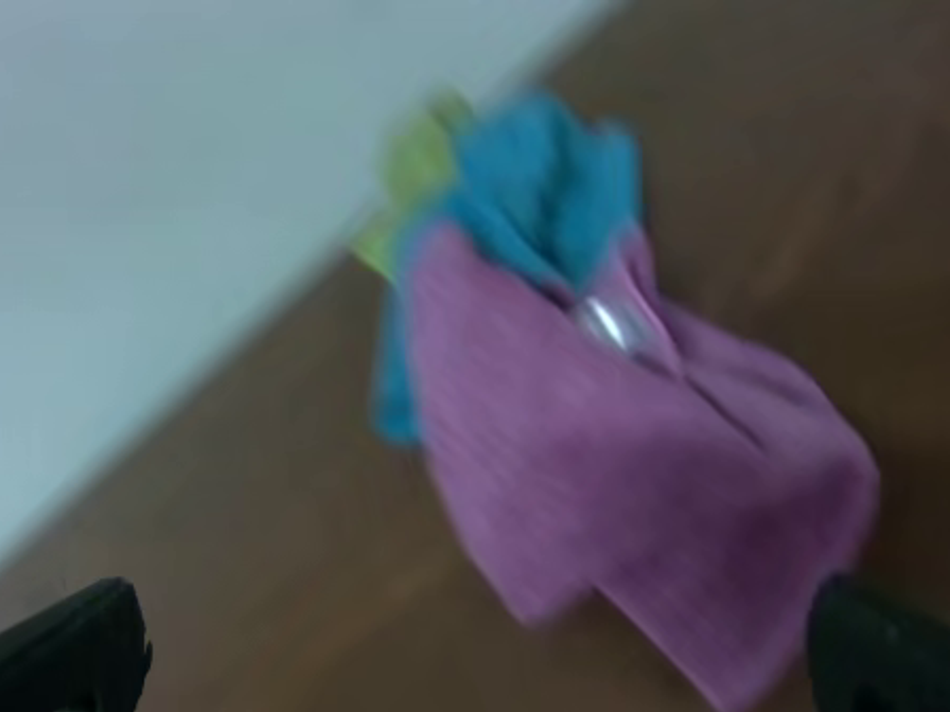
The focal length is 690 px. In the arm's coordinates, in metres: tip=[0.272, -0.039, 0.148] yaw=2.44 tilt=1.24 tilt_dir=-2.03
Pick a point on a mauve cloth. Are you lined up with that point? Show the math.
Mauve cloth: pixel (724, 515)
Spot straight below the gripper: below the picture
Error right in the picture ≈ 0.012 m
Error up in the picture ≈ 0.076 m
Picture right, in the arm's axes = (cos(yaw), sin(yaw)) = (cos(2.44), sin(2.44)) = (-0.764, 0.645)
Picture up, in the arm's axes = (-sin(yaw), cos(yaw)) = (-0.645, -0.764)
Move = error right × picture right + error up × picture up = 0.012 × (-0.764, 0.645) + 0.076 × (-0.645, -0.764) = (-0.058, -0.050) m
Target = tip + move = (0.272, -0.039) + (-0.058, -0.050) = (0.214, -0.089) m
Distance to move = √((-0.058)² + (-0.050)²) = 0.077 m
Lined up (within 0.02 m)? 0.077 ≥ 0.02, so no
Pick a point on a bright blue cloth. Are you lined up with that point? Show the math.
Bright blue cloth: pixel (541, 202)
Spot straight below the gripper: below the picture
Error right in the picture ≈ -0.032 m
Error up in the picture ≈ 0.272 m
Picture right, in the arm's axes = (cos(yaw), sin(yaw)) = (cos(2.44), sin(2.44)) = (-0.764, 0.645)
Picture up, in the arm's axes = (-sin(yaw), cos(yaw)) = (-0.645, -0.764)
Move = error right × picture right + error up × picture up = -0.032 × (-0.764, 0.645) + 0.272 × (-0.645, -0.764) = (-0.151, -0.228) m
Target = tip + move = (0.272, -0.039) + (-0.151, -0.228) = (0.121, -0.267) m
Distance to move = √((-0.151)² + (-0.228)²) = 0.273 m
Lined up (within 0.02 m)? 0.273 ≥ 0.02, so no
